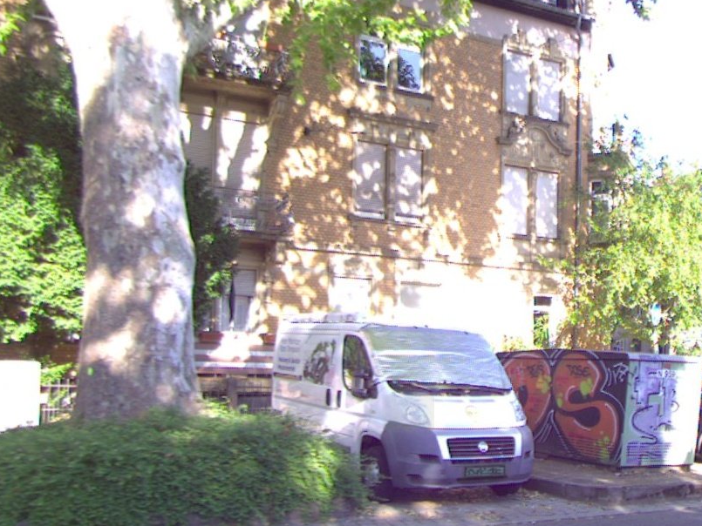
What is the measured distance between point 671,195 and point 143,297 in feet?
57.8

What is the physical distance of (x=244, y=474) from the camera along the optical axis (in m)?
8.58

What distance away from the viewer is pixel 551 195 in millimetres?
26467

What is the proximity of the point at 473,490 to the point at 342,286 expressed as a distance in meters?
13.4

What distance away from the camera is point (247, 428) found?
8.84 metres

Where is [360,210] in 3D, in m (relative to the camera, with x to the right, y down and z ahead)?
(0.34, -1.36, 23.91)

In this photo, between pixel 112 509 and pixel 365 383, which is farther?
pixel 365 383

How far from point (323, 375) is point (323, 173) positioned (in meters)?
12.6

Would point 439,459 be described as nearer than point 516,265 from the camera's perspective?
Yes

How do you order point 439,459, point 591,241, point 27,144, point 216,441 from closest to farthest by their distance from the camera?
point 216,441
point 439,459
point 27,144
point 591,241

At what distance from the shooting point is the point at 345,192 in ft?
78.1

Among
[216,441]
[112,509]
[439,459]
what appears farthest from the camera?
[439,459]

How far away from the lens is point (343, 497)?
9.00 metres

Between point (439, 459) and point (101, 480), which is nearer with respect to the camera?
point (101, 480)

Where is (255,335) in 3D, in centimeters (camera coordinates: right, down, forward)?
(-216, 165, 2066)

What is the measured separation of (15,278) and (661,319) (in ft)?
55.0

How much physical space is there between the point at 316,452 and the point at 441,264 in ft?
52.6

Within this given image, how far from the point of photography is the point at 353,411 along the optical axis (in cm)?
1073

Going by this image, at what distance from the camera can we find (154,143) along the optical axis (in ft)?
33.7

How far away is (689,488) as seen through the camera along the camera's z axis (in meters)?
10.3

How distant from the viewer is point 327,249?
77.0ft

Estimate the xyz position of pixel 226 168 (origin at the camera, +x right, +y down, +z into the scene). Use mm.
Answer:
(-3035, -2245, 22894)

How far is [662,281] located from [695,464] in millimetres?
11944
